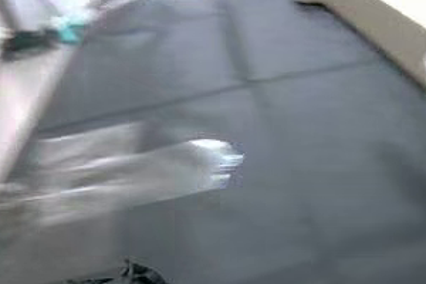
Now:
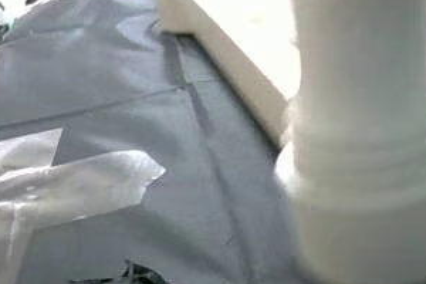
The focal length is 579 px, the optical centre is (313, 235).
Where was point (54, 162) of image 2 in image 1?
[135, 150]
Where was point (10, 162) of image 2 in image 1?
[94, 150]
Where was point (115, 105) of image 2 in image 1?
[186, 100]
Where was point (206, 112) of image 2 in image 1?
[273, 106]
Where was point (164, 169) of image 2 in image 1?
[237, 157]
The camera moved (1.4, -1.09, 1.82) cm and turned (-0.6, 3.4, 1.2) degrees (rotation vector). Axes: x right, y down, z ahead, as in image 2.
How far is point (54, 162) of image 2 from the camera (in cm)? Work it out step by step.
Same point in image 1: (135, 150)
Lens distortion: small
With the camera's turn undone = (135, 150) rotated by (0.6, -3.4, -1.2) degrees = (94, 146)
Shift in x = 94 - 54 = 40 px
Pixels from centre = 94 - 313 = -219 px
Depth = (focal length * move right - pixels from centre * move ahead) / shift = (579 * 1.4 - (-219) * 1.82) / 40 = (810.6 - (-398.58)) / 40 = 1209.18 / 40 = 30.2 cm
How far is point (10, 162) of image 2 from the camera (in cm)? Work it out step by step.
Same point in image 1: (94, 150)
Lens distortion: small
With the camera's turn undone = (94, 150) rotated by (0.6, -3.4, -1.2) degrees = (52, 147)
Shift in x = 52 - 10 = 42 px
Pixels from centre = 52 - 313 = -261 px
Depth = (focal length * move right - pixels from centre * move ahead) / shift = (579 * 1.4 - (-261) * 1.82) / 42 = (810.6 - (-475.02)) / 42 = 1285.62 / 42 = 30.6 cm
